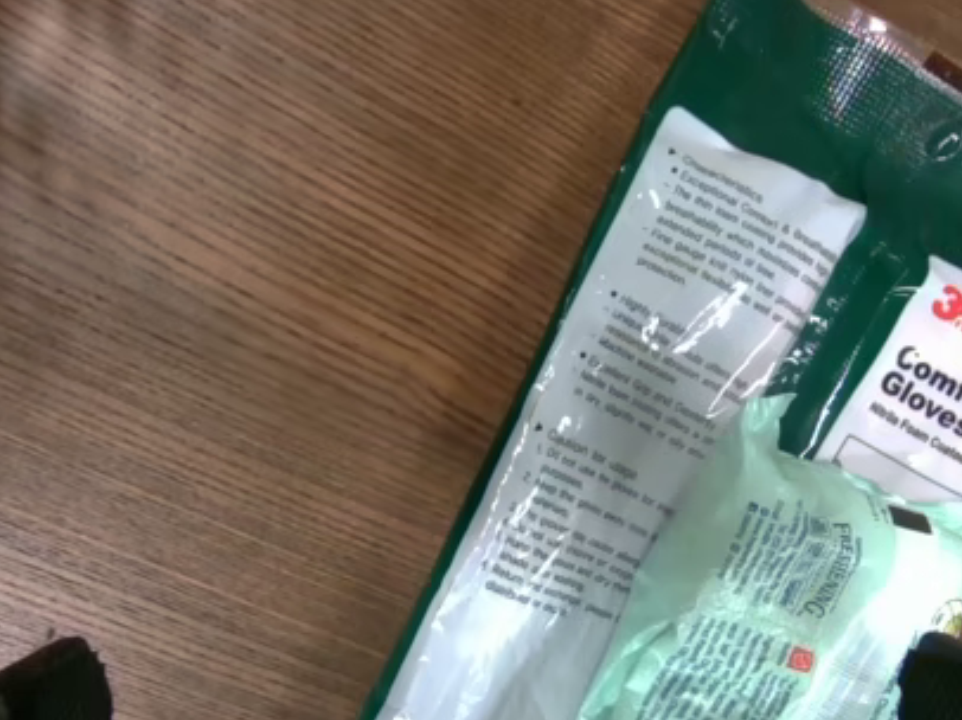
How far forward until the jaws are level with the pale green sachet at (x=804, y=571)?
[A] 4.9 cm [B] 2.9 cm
A
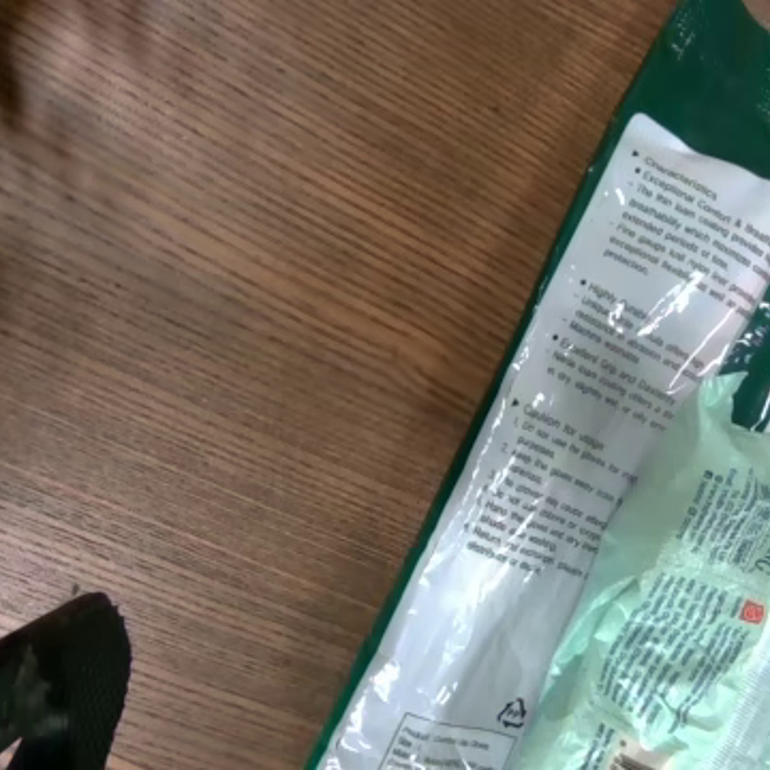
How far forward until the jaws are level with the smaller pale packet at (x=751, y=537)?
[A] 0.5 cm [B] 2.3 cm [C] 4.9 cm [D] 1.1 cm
C
